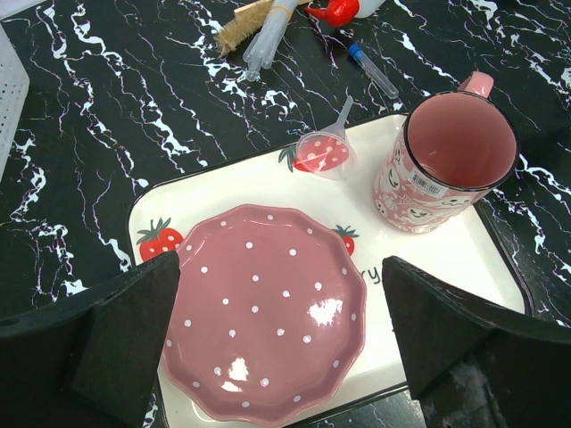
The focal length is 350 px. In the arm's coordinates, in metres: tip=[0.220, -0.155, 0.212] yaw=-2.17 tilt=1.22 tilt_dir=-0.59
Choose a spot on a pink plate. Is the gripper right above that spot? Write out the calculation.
Pink plate: pixel (268, 312)
Spot straight below the gripper: (289, 307)
Offset right in the image ≈ -0.020 m
Offset up in the image ≈ -0.005 m
Image right, in the arm's axes = (cos(yaw), sin(yaw)) = (cos(-2.17), sin(-2.17)) = (-0.564, -0.826)
Image up, in the arm's axes = (-sin(yaw), cos(yaw)) = (0.826, -0.564)
Move = offset right * image right + offset up * image up = -0.020 * (-0.564, -0.826) + (-0.005) * (0.826, -0.564) = (0.007, 0.019) m
New position = tip + move = (0.220, -0.155) + (0.007, 0.019) = (0.227, -0.136) m
Length of the move = sqrt(0.007^2 + 0.019^2) = 0.02025 m
Lined up (within 0.02 m)? 0.02025 >= 0.02, so no
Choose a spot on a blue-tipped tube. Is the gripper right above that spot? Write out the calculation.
Blue-tipped tube: pixel (372, 69)
Spot straight below the gripper: (289, 307)
Offset right in the image ≈ 0.100 m
Offset up in the image ≈ 0.284 m
Image right, in the arm's axes = (cos(yaw), sin(yaw)) = (cos(-2.17), sin(-2.17)) = (-0.564, -0.826)
Image up, in the arm's axes = (-sin(yaw), cos(yaw)) = (0.826, -0.564)
Move = offset right * image right + offset up * image up = 0.100 * (-0.564, -0.826) + 0.284 * (0.826, -0.564) = (0.178, -0.243) m
New position = tip + move = (0.220, -0.155) + (0.178, -0.243) = (0.398, -0.398) m
Length of the move = sqrt(0.178^2 + (-0.243)^2) = 0.301 m
Lined up (within 0.02 m)? 0.301 >= 0.02, so no
